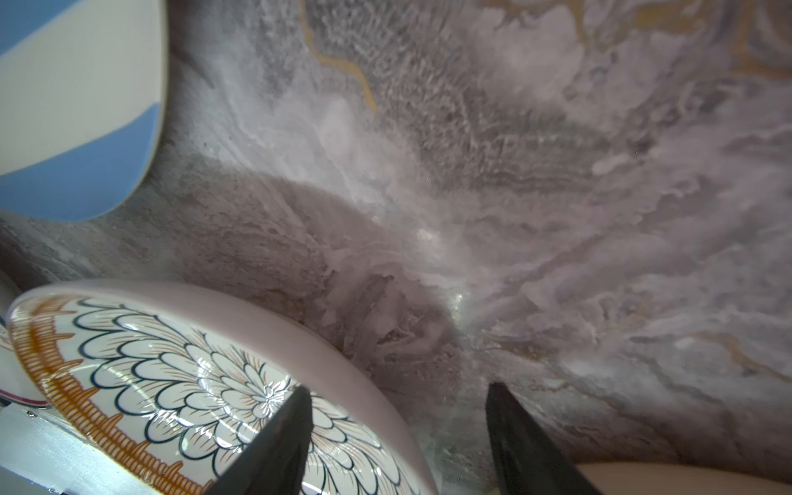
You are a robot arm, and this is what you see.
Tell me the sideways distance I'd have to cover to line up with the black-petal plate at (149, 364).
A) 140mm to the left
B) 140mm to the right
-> A) 140mm to the left
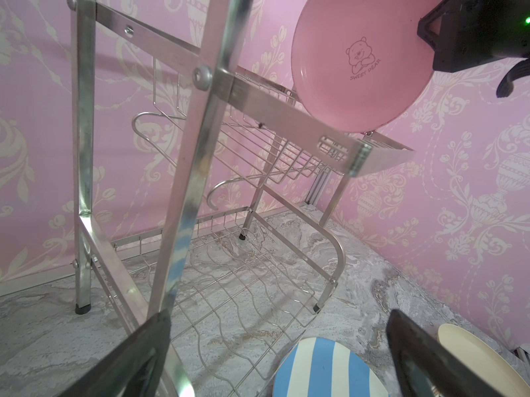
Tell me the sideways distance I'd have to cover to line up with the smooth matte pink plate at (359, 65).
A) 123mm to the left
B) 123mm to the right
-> B) 123mm to the right
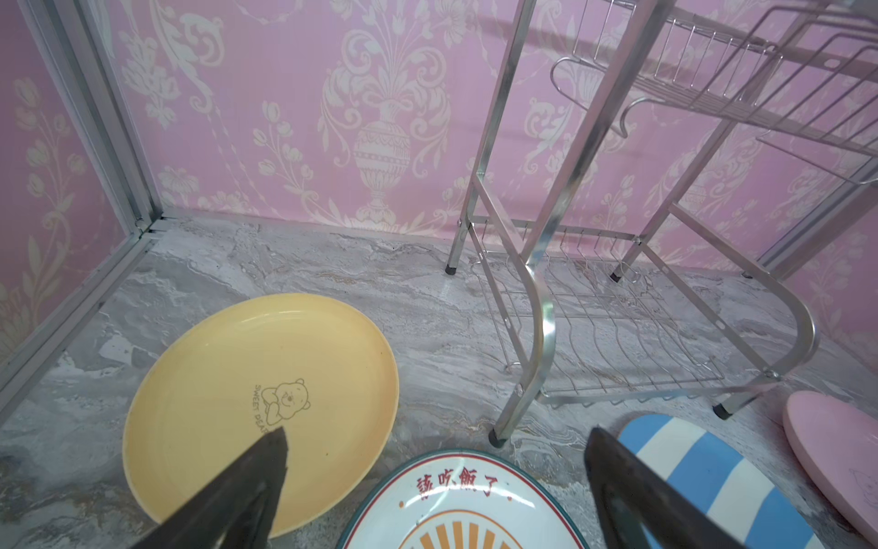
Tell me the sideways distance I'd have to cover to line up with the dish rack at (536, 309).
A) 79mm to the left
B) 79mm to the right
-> B) 79mm to the right
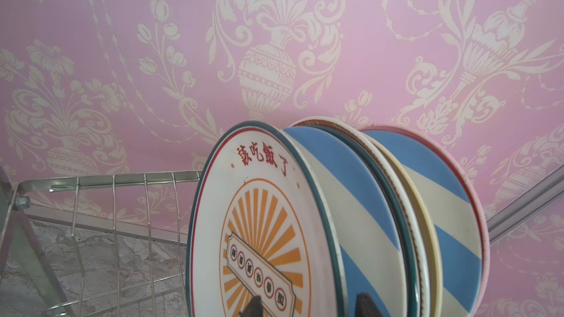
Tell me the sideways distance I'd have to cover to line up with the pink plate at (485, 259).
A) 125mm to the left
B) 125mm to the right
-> B) 125mm to the right
